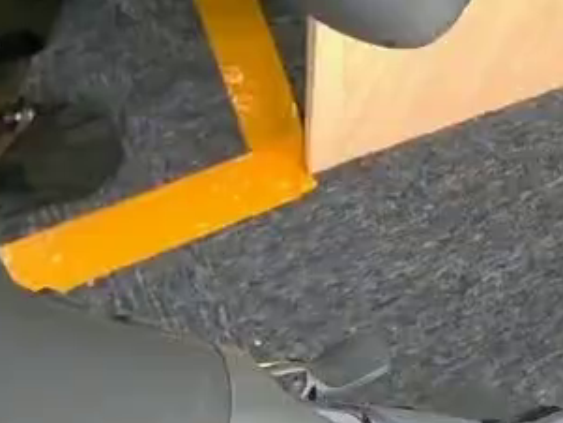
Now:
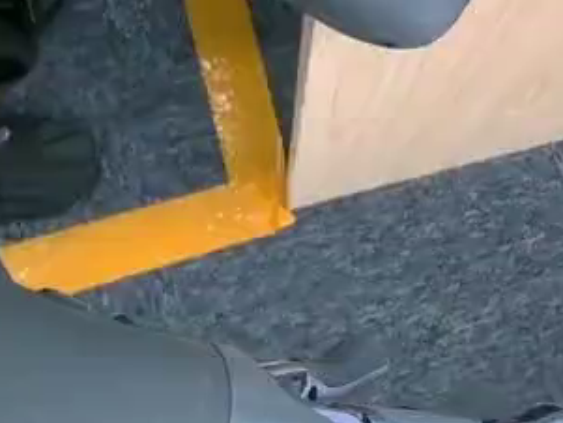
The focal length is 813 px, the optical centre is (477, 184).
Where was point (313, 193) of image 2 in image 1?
[331, 157]
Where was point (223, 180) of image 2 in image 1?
[243, 151]
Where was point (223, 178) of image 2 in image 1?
[243, 149]
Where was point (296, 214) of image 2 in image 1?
[317, 178]
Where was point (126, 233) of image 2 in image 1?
[153, 210]
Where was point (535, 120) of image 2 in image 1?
[545, 62]
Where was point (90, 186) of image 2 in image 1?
[114, 167]
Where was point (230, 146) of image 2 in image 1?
[247, 117]
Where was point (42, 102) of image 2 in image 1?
[56, 89]
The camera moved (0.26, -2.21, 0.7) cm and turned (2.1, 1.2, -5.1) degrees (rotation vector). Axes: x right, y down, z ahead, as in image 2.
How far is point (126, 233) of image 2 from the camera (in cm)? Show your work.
Same point in image 1: (153, 210)
Lens distortion: small
Without the rotation = (153, 210) rotated by (-2.1, -1.2, 5.1) degrees = (130, 210)
Parallax in y = 210 - 233 = -23 px
Pixels from centre = 210 - 184 = 26 px
Depth = (focal length * move down - pixels from centre * move ahead) / parallax = (813 * (-2.21) - 26 * 0.7) / (-23) = (-1796.73 - 18.2) / (-23) = -1814.93 / (-23) = 78.9 cm
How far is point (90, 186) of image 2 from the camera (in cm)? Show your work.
Same point in image 1: (114, 167)
Lens distortion: small
Without the rotation = (114, 167) rotated by (-2.1, -1.2, 5.1) degrees = (95, 163)
Parallax in y = 163 - 186 = -23 px
Pixels from centre = 163 - 184 = -21 px
Depth = (focal length * move down - pixels from centre * move ahead) / parallax = (813 * (-2.21) - (-21) * 0.7) / (-23) = (-1796.73 - (-14.7)) / (-23) = -1782.03 / (-23) = 77.5 cm
